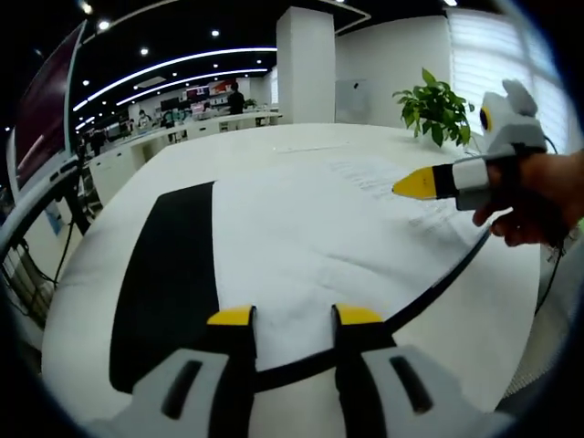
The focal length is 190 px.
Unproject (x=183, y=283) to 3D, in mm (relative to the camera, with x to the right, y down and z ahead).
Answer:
(-94, 55, 138)

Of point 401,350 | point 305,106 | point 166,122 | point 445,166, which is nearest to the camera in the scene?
point 401,350

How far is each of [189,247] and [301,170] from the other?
0.727ft

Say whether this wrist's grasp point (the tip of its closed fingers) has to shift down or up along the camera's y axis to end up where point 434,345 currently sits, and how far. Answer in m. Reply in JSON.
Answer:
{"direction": "down", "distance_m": 0.030}

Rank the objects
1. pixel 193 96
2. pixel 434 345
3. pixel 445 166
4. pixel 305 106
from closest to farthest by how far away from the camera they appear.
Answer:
pixel 434 345
pixel 445 166
pixel 305 106
pixel 193 96

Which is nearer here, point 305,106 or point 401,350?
point 401,350

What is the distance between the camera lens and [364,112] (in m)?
2.753

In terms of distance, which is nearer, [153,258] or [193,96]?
[153,258]

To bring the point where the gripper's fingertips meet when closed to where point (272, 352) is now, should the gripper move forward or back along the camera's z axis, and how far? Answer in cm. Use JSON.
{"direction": "back", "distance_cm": 2.2}

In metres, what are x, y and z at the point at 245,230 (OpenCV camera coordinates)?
(-0.050, 0.012, 0.196)

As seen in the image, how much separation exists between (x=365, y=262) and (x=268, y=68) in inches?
295.78

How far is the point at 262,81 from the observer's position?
5.679 meters

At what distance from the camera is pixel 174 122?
4.098m

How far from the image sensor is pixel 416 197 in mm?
149

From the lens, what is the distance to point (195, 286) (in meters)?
0.137

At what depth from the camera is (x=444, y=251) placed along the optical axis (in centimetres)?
14.6

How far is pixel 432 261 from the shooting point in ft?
0.456

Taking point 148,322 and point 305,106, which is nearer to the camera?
point 148,322

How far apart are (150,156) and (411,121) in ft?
10.328

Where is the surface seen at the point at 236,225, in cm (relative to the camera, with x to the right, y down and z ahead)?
(-6.3, 0.8, 20.3)

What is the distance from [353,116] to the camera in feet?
9.837

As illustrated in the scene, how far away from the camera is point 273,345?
9.8cm

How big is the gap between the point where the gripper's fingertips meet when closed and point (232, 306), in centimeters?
4.9

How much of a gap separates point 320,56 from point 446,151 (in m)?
2.543

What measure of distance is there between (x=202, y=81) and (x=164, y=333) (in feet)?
24.709

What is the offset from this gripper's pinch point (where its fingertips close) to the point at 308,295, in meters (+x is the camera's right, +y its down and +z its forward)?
(0.007, -0.004, 0.013)

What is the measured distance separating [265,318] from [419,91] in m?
0.939
